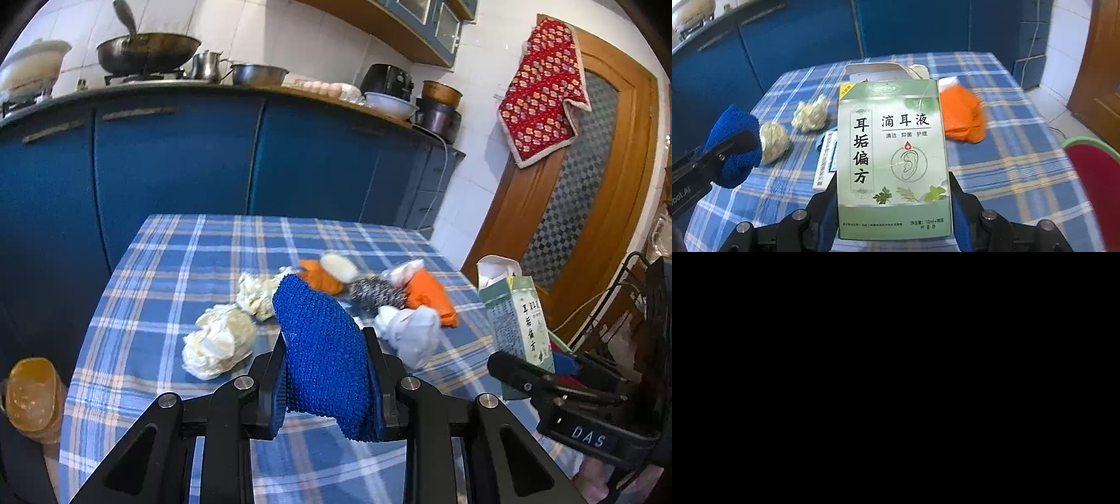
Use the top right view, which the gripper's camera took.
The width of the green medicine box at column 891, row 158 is 0.053 m.
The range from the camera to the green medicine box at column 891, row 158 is 0.095 m.
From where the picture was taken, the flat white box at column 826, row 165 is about 0.224 m away.
